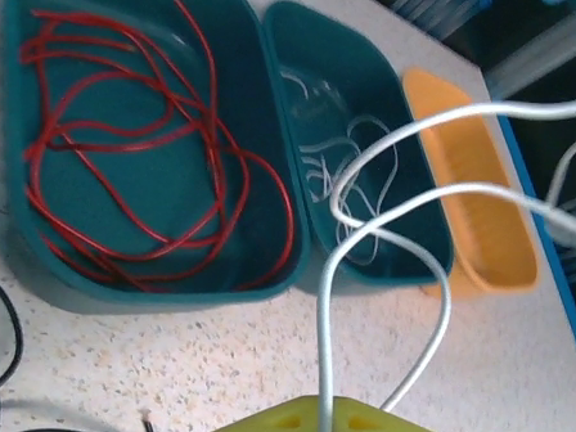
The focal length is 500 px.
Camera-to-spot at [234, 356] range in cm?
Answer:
Roughly 31.9 cm from the viewpoint.
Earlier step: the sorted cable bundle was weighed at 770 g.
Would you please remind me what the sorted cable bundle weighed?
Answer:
770 g
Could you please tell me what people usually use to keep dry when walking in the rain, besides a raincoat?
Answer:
An umbrella.
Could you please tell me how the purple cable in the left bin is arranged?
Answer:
It's red, not purple, and loosely looped.
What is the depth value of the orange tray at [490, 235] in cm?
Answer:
55.4 cm or so.
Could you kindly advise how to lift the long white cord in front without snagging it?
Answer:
Grip it gently and lift slowly.
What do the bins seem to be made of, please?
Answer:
They look like plastic.
